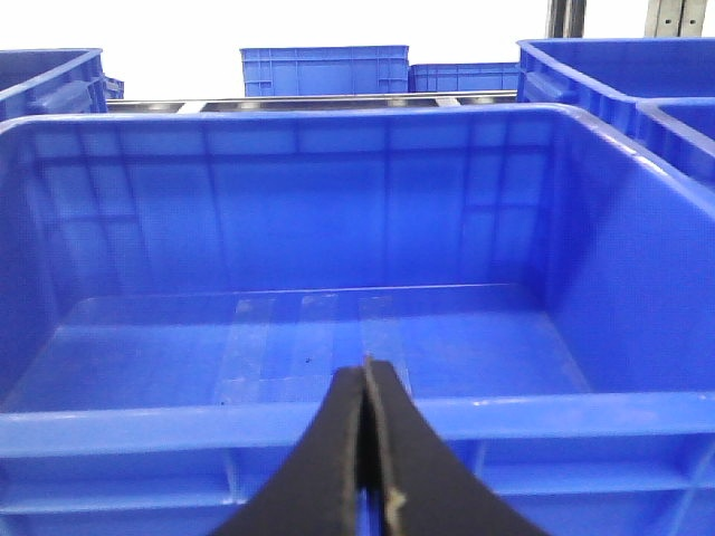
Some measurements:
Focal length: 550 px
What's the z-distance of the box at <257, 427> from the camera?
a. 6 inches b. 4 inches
a

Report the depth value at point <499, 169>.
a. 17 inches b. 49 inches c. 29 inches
a

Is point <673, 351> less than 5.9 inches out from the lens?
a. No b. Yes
a

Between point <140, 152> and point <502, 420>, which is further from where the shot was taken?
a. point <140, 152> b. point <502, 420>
a

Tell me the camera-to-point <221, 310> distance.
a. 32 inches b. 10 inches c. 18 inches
c

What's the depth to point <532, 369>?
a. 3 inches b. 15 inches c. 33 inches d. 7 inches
b

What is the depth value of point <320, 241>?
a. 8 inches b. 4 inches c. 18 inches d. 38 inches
c

